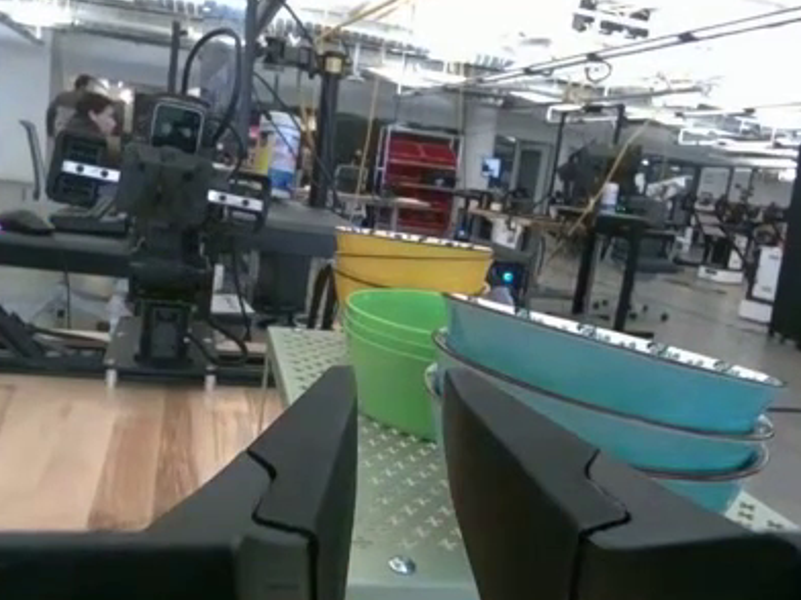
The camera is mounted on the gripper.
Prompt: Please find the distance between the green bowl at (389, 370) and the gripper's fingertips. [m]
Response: 0.228

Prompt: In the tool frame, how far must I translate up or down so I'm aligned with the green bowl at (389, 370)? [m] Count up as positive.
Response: -0.104

